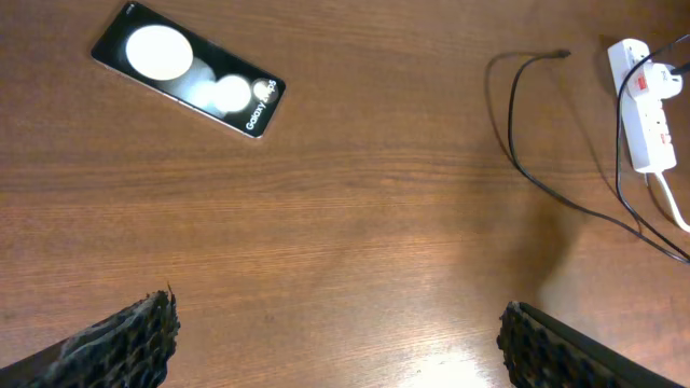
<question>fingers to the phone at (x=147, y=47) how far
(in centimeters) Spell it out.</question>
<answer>Thirty-four centimetres.</answer>
